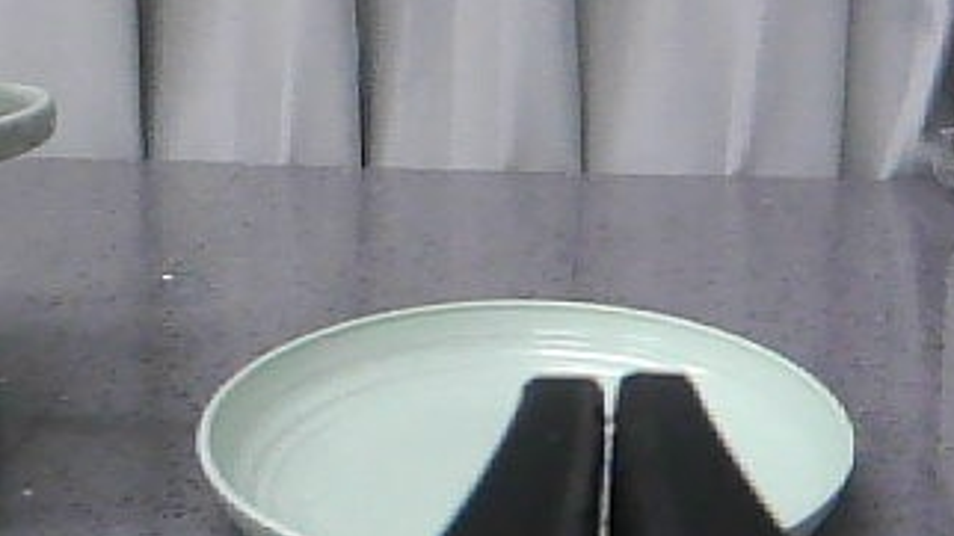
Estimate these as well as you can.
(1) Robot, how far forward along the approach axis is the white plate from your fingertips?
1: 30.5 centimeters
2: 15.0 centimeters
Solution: 1
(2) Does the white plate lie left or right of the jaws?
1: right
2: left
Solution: 2
